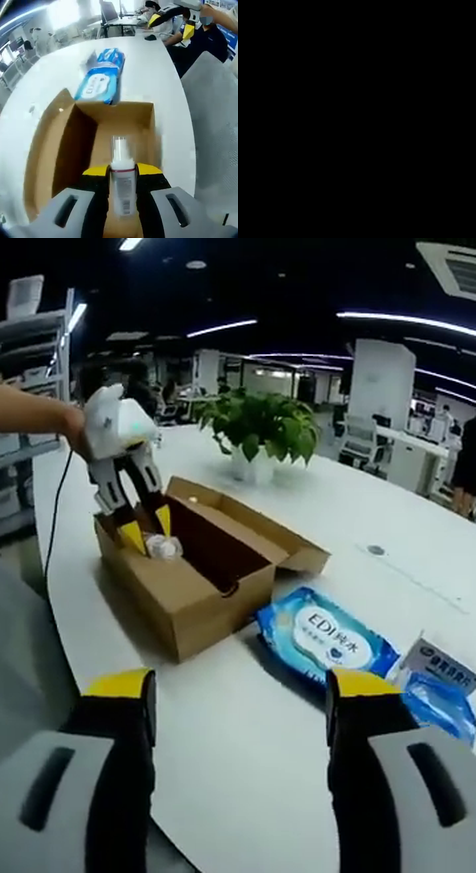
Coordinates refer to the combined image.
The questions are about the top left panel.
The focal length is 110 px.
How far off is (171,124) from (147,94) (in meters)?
0.117

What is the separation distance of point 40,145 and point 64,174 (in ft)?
0.501

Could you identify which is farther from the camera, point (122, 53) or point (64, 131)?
point (122, 53)

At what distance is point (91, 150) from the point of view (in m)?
0.234

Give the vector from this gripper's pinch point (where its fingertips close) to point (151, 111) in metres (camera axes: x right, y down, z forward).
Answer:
(0.057, -0.063, 0.056)

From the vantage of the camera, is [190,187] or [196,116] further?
[196,116]

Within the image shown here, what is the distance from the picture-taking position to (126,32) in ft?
5.609

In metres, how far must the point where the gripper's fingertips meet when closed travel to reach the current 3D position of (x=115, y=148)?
0.016

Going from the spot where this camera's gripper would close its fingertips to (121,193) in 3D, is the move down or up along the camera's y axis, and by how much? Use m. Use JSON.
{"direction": "down", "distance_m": 0.038}

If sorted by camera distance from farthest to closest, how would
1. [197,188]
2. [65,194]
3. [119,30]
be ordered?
[119,30]
[197,188]
[65,194]

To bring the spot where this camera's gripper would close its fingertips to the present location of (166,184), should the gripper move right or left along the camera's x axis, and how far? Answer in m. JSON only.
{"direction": "right", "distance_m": 0.032}

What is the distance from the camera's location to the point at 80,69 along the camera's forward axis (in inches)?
16.64

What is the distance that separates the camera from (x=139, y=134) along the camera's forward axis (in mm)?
240

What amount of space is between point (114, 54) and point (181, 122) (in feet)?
1.080

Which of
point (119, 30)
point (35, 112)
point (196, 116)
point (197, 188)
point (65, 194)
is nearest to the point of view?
point (65, 194)

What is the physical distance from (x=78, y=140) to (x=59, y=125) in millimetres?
56

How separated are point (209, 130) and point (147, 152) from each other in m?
0.192

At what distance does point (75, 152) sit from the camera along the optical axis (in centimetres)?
19.3

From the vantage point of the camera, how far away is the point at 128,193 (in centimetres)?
9.8

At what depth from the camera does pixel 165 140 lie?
0.227 metres

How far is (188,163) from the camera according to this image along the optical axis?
7.46 inches

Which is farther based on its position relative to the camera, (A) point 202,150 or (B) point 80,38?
(B) point 80,38

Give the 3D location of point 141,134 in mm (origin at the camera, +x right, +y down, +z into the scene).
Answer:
(51, 37, 240)

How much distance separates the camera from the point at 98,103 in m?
0.189

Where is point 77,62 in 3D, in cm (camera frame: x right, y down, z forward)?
(-22.8, -30.3, 47.2)

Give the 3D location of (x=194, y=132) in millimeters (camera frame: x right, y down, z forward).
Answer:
(227, 42, 254)

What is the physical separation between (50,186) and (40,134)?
182 millimetres
